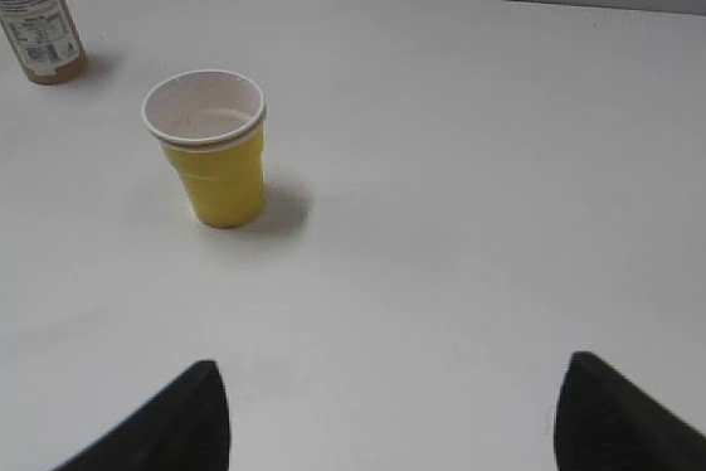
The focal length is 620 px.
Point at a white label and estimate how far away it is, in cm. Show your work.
Location: (38, 28)
Edges: (13, 42), (66, 19)
Size in the image = √((66 − 13)² + (42 − 19)²) = 58 px
Actual size ≈ 4.3 cm
Distance from the camera = focal length × actual size ÷ size in the image = 620 × 4.3 ÷ 58 = 46.0 cm
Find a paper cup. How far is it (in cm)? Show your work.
Location: (205, 113)
Edges: (203, 71), (203, 222)
Size in the image = 222 − 71 = 151 px
Actual size ≈ 9.5 cm
Distance from the camera = focal length × actual size ÷ size in the image = 620 × 9.5 ÷ 151 = 39.0 cm
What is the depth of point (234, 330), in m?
0.369
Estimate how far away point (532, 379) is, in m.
0.356
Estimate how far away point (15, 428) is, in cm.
32.7
